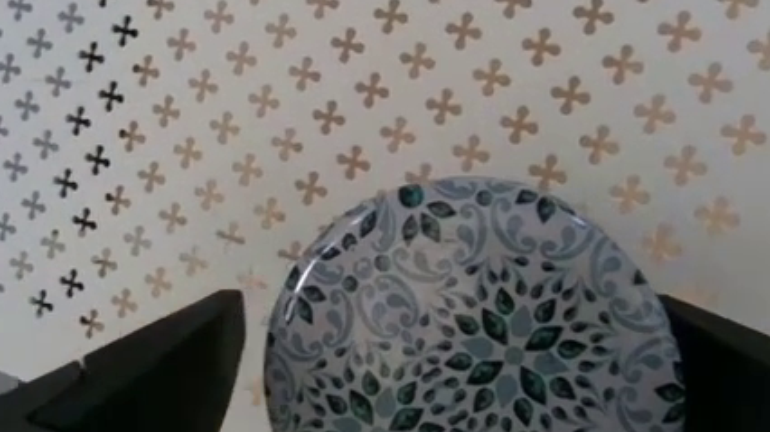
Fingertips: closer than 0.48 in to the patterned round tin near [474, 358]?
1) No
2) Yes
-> 1
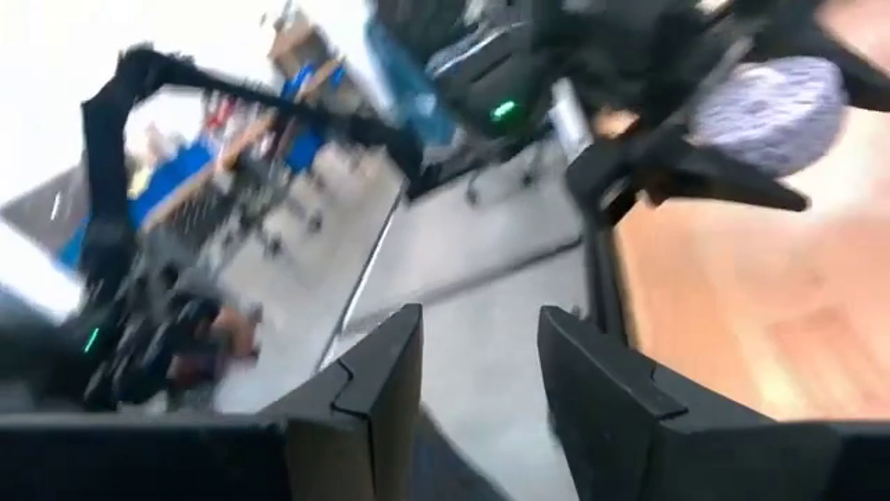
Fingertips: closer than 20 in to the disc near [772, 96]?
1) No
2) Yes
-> 2
